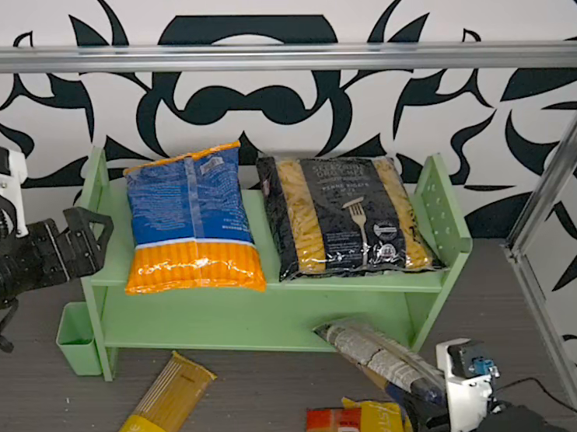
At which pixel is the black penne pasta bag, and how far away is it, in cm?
(346, 215), 80.2 cm
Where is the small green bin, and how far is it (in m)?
(75, 336), 1.053 m
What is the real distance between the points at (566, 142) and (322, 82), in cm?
46.7
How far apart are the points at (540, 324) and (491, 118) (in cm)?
40.8
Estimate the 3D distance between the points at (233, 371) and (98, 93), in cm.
53.5
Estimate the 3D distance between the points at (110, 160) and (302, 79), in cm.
37.9
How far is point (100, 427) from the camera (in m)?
0.964
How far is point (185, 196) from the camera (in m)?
0.829
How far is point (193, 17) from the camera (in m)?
0.918
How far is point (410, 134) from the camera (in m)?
1.080
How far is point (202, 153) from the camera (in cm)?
91.2
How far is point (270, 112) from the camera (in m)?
1.064
